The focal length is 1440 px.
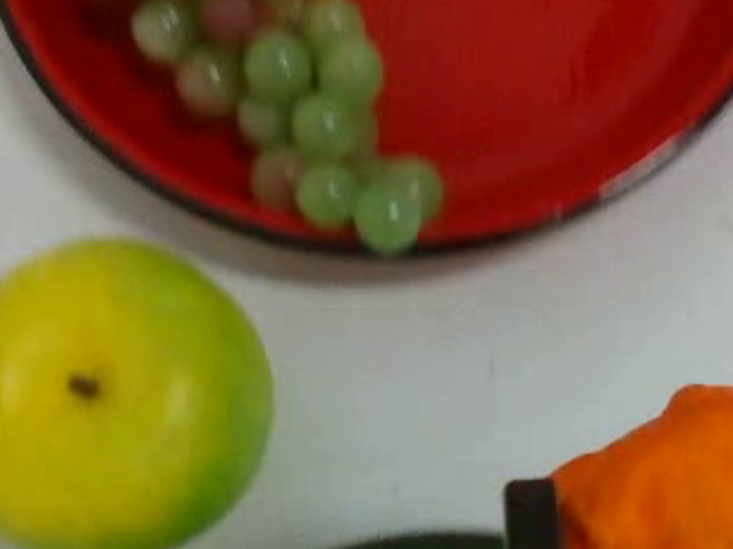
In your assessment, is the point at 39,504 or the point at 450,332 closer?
the point at 39,504

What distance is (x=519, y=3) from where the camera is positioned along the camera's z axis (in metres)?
0.431

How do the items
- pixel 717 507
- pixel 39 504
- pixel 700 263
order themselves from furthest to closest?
pixel 700 263
pixel 39 504
pixel 717 507

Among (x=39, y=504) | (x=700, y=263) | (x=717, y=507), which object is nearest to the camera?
(x=717, y=507)

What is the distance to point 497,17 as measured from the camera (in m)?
0.430

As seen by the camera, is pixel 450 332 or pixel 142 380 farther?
pixel 450 332

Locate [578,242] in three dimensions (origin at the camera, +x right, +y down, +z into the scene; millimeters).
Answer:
(60, -9, 409)

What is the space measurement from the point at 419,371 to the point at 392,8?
4.34 inches

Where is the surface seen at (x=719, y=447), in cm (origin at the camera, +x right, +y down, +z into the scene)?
(4.5, 2.2, 18.1)

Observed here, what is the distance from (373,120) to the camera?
1.330ft

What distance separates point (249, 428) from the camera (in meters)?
0.365

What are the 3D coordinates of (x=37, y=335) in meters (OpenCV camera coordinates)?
(-0.078, 0.015, 0.356)

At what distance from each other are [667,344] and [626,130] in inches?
2.50

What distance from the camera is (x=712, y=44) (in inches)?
16.36

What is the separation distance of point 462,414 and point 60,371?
0.109 m

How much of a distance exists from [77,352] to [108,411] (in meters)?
0.017

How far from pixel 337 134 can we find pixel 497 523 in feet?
0.369

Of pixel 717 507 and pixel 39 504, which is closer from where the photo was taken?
pixel 717 507

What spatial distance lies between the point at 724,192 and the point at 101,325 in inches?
7.01

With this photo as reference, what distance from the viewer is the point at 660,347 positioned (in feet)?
1.300

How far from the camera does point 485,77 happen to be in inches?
16.69

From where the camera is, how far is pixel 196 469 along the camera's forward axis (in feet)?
1.159

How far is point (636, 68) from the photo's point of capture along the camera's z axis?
1.379 feet
